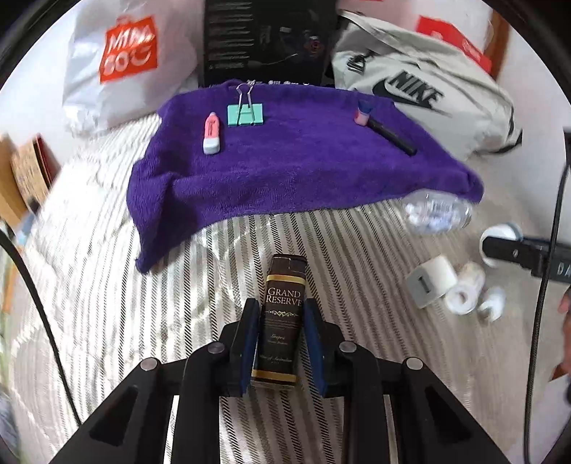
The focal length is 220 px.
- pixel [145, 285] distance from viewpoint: 0.124 m
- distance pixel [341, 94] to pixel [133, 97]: 0.310 m
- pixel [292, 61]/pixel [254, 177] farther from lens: pixel [292, 61]
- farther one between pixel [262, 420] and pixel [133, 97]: pixel [133, 97]
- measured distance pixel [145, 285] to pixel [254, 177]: 0.102 m
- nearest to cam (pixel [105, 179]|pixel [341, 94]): pixel [105, 179]
